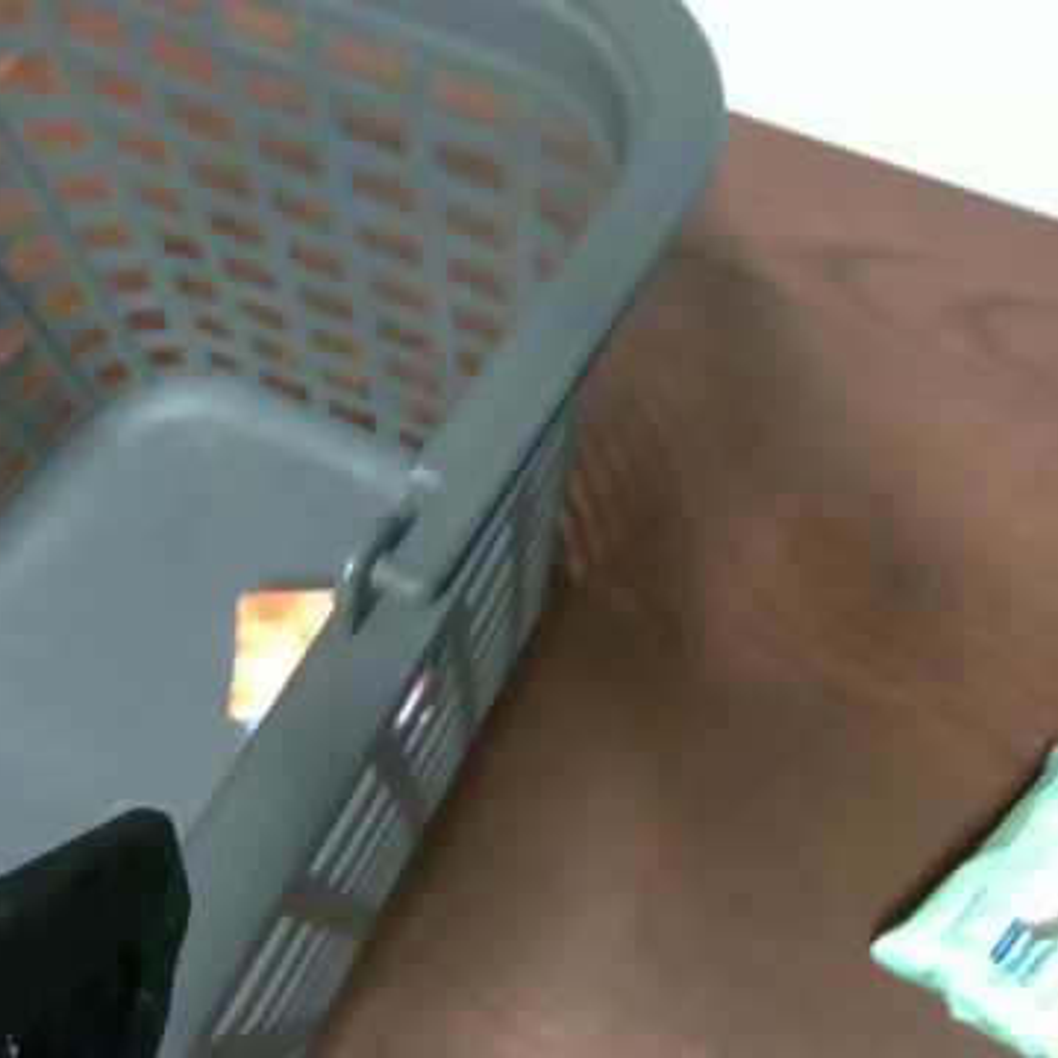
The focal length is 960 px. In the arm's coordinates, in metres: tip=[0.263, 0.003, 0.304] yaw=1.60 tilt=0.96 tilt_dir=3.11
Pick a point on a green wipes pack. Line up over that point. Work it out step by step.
Green wipes pack: at (997, 941)
Where the gripper would land: (571, 1004)
Gap right in the image ≈ 0.163 m
Gap up in the image ≈ 0.021 m
Image right, in the arm's axes = (cos(yaw), sin(yaw)) = (cos(1.60), sin(1.60)) = (-0.029, 1.000)
Image up, in the arm's axes = (-sin(yaw), cos(yaw)) = (-1.000, -0.029)
Move = gap right × image right + gap up × image up = 0.163 × (-0.029, 1.000) + 0.021 × (-1.000, -0.029) = (-0.026, 0.162) m
Target = tip + move = (0.263, 0.003) + (-0.026, 0.162) = (0.237, 0.165) m
Length of the move = √((-0.026)² + 0.162²) = 0.164 m
Lined up before the move (within 0.02 m)? 0.164 ≥ 0.02, so no
